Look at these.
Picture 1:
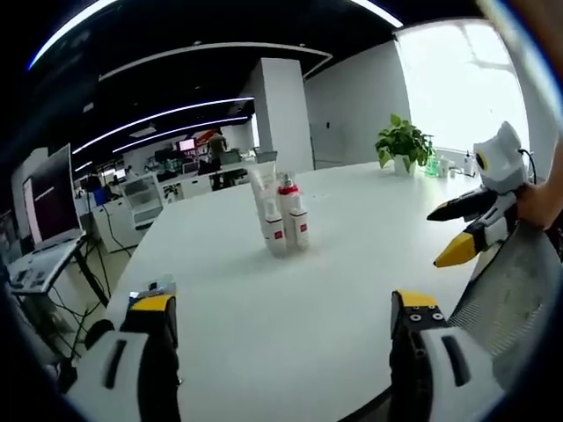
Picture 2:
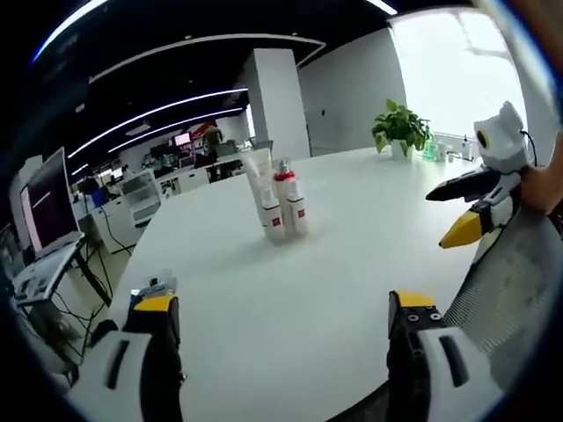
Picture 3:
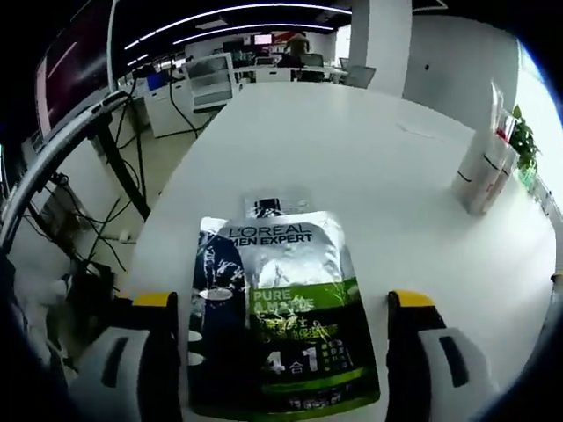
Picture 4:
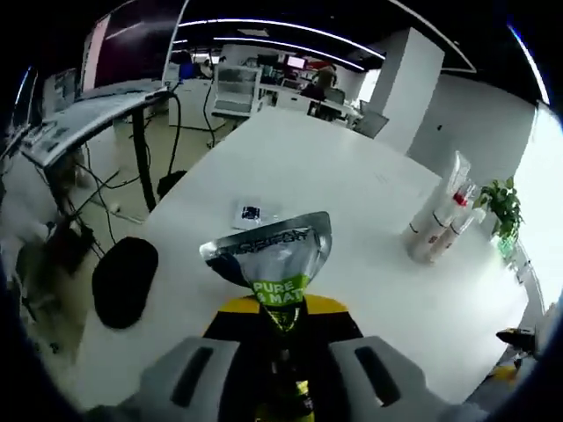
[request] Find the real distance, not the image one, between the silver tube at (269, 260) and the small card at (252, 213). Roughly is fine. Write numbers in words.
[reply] Six inches
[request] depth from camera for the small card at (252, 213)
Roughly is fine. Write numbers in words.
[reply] Ten inches
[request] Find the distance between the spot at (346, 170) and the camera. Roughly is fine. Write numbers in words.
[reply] Eighteen inches
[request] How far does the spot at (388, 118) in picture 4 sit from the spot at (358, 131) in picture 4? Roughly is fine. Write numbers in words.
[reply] Thirty inches
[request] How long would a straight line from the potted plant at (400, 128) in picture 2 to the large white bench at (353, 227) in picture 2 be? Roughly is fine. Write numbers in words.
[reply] Thirty-one inches
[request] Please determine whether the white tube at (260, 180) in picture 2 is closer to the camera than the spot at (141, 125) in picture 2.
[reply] Yes
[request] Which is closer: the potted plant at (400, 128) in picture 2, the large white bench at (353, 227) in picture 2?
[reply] The large white bench
